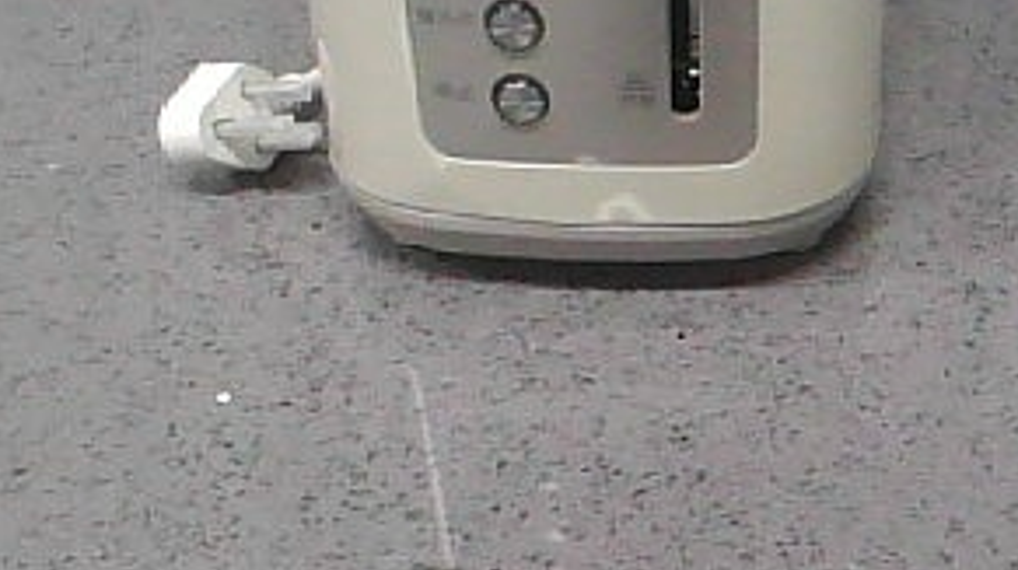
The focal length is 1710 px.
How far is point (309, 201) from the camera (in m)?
0.501
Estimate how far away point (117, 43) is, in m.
0.575
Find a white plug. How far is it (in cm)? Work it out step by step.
Pixel: (232, 117)
Edges: (159, 117), (302, 117)
Span in the image = 302 - 159 = 143 px
Real span ≈ 3.9 cm
Depth = focal length · real span / span in the image = 1710 · 3.9 / 143 = 46.6 cm
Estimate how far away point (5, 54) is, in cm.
56.9
